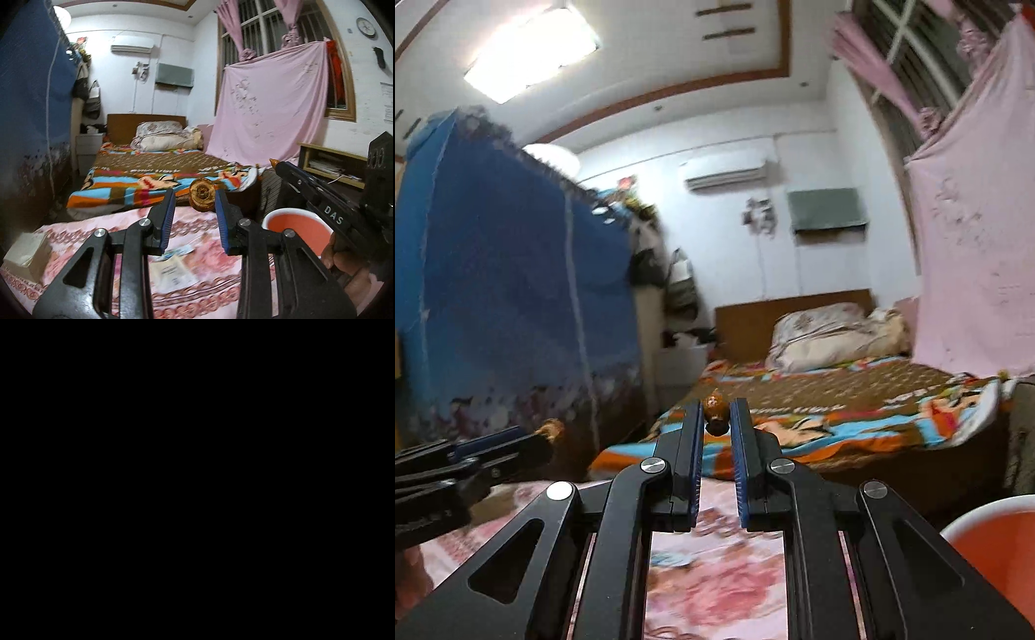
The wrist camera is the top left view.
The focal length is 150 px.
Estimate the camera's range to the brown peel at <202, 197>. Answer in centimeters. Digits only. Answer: 12.3
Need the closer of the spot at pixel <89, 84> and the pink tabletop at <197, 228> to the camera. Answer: pink tabletop at <197, 228>
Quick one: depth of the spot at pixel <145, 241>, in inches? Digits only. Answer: 2.6
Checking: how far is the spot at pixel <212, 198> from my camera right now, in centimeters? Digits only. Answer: 12.2
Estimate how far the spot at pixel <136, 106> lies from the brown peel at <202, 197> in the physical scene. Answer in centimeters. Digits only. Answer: 265.9
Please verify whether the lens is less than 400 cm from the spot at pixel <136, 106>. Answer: Yes
